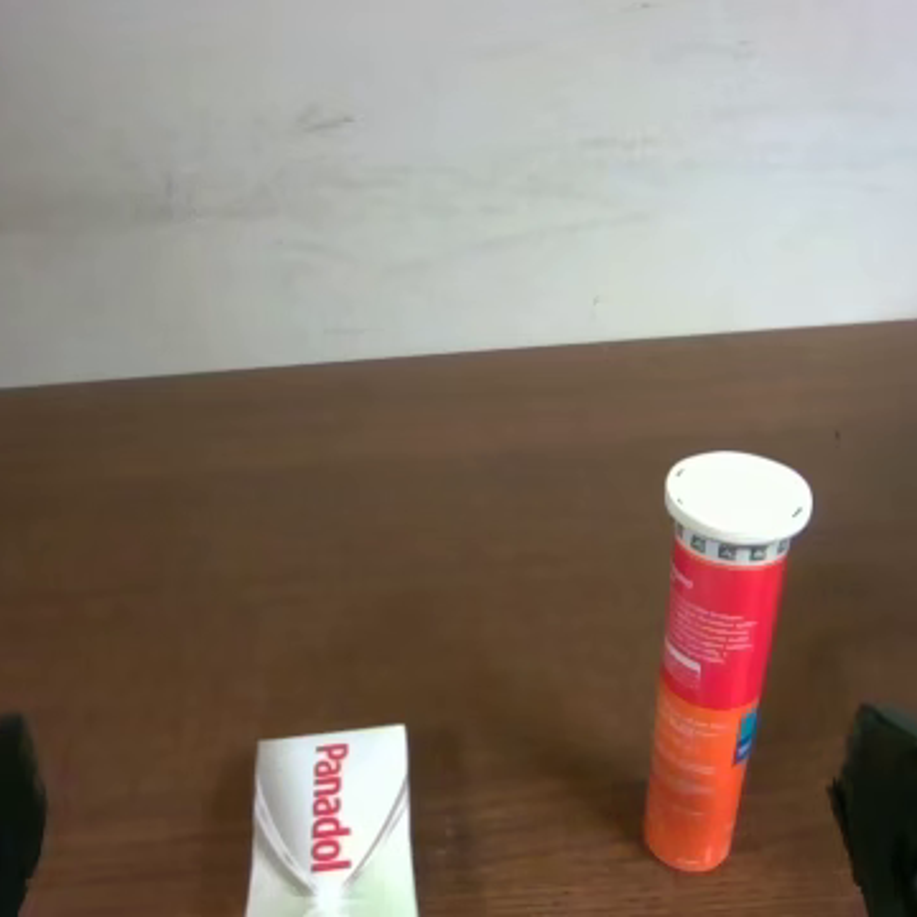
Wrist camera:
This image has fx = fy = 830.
**Is the separation between the white box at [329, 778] and the tool tip below 40 centimetres?**
Yes

**Is the separation between the white cap and the tool tip below 20 centimetres?**
Yes

